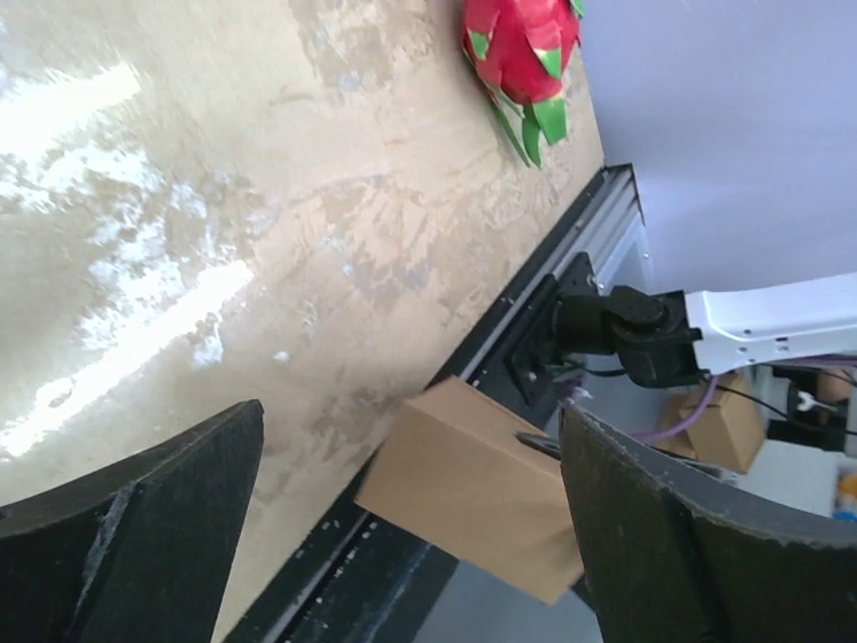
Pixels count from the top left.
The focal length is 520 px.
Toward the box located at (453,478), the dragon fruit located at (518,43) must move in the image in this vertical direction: down.
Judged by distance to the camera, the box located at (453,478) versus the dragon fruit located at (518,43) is closer.
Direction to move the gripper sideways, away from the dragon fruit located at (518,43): left.
